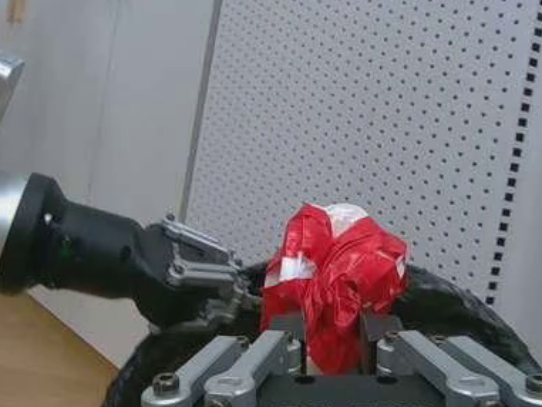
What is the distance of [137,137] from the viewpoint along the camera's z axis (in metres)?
1.14

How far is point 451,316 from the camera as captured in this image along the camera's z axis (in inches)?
12.10

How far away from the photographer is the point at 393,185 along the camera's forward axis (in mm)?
601

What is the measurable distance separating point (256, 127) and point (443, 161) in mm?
312

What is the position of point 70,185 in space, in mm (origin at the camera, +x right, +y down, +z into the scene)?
(-480, -43, 1371)

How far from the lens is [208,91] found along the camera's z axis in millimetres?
897

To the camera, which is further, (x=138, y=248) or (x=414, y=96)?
(x=414, y=96)

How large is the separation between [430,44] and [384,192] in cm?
16.5

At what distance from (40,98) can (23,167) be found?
8.08 inches

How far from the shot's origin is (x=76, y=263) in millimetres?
320

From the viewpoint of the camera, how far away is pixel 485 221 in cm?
51.6

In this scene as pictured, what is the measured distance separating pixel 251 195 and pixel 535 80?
1.341 feet

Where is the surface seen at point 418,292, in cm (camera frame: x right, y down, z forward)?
(8.7, 5.2, 32.1)

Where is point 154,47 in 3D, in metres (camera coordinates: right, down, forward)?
(-0.230, -0.310, 1.119)

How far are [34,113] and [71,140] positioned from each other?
0.31 meters

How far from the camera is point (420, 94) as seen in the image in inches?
23.02

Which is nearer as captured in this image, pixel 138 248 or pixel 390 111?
pixel 138 248

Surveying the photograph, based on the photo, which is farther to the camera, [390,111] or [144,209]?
[144,209]

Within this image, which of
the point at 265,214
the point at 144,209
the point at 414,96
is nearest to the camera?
the point at 414,96

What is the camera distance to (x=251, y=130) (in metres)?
0.80

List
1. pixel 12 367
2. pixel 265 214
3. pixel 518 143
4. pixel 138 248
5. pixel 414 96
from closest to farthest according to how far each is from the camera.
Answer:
pixel 138 248 < pixel 518 143 < pixel 414 96 < pixel 265 214 < pixel 12 367

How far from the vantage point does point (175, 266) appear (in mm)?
336

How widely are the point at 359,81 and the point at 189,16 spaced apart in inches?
19.35
